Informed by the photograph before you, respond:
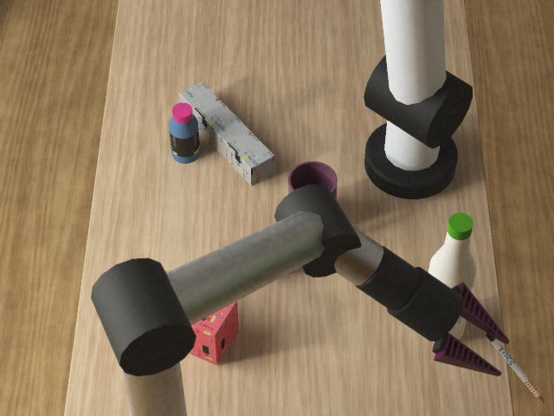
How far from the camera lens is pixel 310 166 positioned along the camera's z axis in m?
1.826

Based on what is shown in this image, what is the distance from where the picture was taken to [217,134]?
191.8cm

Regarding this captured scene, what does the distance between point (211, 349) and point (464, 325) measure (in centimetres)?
34.2

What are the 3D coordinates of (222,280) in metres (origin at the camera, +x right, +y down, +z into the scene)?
(-0.049, 0.065, 1.142)

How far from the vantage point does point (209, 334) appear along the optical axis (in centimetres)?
165.6

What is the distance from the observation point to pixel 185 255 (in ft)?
5.989

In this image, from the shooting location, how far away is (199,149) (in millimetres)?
1935

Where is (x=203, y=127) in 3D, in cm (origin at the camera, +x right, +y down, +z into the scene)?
(-11.2, -12.3, 195.2)

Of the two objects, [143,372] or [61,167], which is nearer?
[143,372]

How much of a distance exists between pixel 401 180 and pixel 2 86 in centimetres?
168.4

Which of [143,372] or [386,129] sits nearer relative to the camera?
[143,372]

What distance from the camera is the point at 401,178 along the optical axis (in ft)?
6.133

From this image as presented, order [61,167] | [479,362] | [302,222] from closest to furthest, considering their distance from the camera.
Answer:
[302,222], [479,362], [61,167]

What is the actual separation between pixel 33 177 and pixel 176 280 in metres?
2.048

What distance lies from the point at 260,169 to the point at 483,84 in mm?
1513

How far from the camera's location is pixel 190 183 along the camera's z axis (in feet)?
6.264

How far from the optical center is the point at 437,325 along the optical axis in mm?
1376
